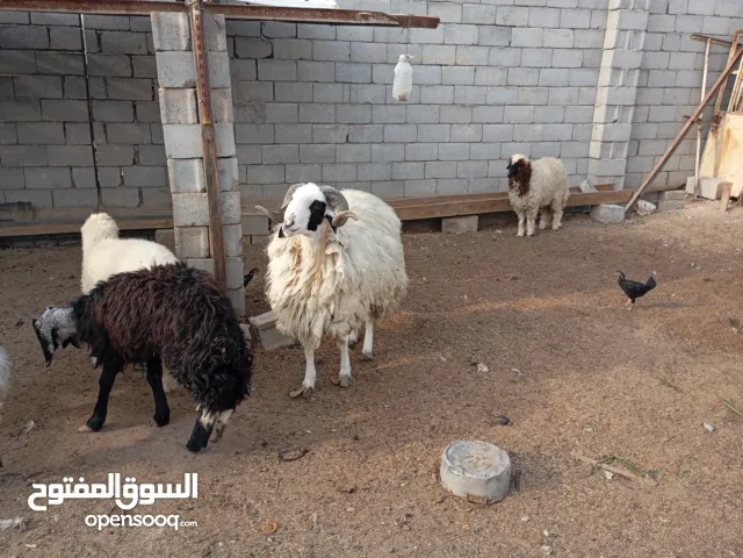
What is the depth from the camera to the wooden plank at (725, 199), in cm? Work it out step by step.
Edges: (727, 182), (722, 212)
Physical size across the view ≈ 35.2 cm
Size in pixels = √((727 − 722)² + (212 − 182)²) = 30 px
Focal length ≈ 600 px
Distance from the camera = focal length × physical size / size in pixels = 600 × 35.2 / 30 = 704.0 cm
